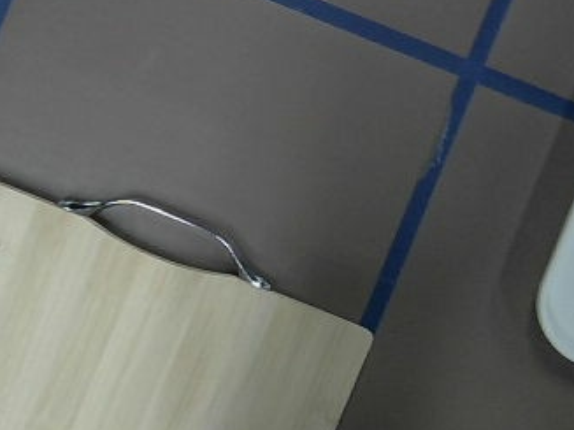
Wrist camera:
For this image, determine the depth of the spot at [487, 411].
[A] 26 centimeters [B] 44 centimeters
B
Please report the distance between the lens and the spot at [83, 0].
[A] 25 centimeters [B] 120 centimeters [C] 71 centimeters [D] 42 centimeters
D
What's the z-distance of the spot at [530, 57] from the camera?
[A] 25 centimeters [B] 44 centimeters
B
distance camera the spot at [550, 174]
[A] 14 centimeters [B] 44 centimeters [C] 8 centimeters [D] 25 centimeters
B
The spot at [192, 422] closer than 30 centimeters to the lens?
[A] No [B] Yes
A
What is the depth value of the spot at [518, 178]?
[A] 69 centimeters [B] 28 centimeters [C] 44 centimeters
C
